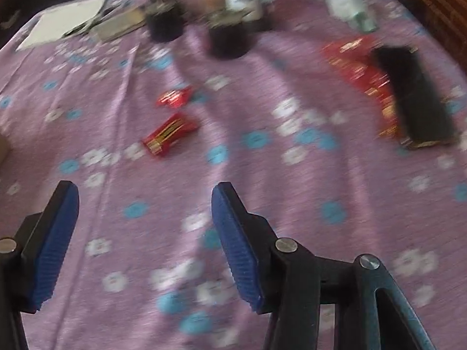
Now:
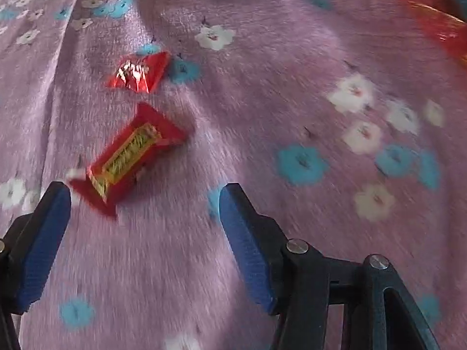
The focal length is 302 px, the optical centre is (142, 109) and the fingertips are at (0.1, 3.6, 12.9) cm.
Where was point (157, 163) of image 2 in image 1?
[184, 138]
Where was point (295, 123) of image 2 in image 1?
[256, 122]
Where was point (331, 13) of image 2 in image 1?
[284, 69]
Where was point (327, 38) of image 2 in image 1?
[278, 82]
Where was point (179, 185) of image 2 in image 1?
[195, 147]
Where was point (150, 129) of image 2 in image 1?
[181, 121]
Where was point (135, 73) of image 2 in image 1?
[171, 99]
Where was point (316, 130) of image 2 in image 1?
[266, 125]
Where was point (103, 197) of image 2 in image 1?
[156, 149]
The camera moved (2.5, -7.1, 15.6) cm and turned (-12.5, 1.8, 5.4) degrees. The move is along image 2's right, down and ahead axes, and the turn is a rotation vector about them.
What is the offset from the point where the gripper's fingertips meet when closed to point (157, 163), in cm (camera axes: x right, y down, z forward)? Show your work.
In image 1: (184, 138)
Lens distortion: small
Without the rotation = (184, 138) rotated by (12.5, -1.8, -5.4) degrees = (174, 68)
Parallax in y = 68 - 163 = -95 px
Pixels from centre = 68 - 109 = -41 px
Depth = (focal length × move down - pixels from centre × move ahead) / parallax = (302 × (-7.1) - (-41) × 15.6) / (-95) = (-2144.2 - (-639.6)) / (-95) = -1504.6 / (-95) = 15.8 cm
Right of the camera = (x - centre x) × depth / focal length = (157 - 142) × 15.8 / 302 = 0.8 cm
Down from the camera = (y - centre y) × depth / focal length = (163 - 109) × 15.8 / 302 = 2.8 cm
From the fingertips = (right, down, depth) - fingertips = (0.8, 2.8, 15.8) - (0.1, 3.6, 12.9) = (0.7, -0.8, 2.9) cm
Is that point where the fingertips would close? no
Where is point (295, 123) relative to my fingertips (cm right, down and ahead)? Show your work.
In image 1: (256, 122)
Lens distortion: large, but it mostly cancels out here
Without the rotation = (256, 122) rotated by (12.5, -1.8, -5.4) degrees = (245, 45)
Parallax in y = 45 - 123 = -78 px
Pixels from centre = 45 - 109 = -64 px
Depth = (focal length × move down - pixels from centre × move ahead) / parallax = (302 × (-7.1) - (-64) × 15.6) / (-78) = (-2144.2 - (-998.4)) / (-78) = -1145.8 / (-78) = 14.7 cm
Right of the camera ≈ 8.2 cm
Down from the camera ≈ 0.8 cm
From the fingertips = (right, down, depth) - fingertips = (8.2, 0.8, 14.7) - (0.1, 3.6, 12.9) = (8.1, -2.8, 1.8) cm
Is that point where the fingertips would close? no
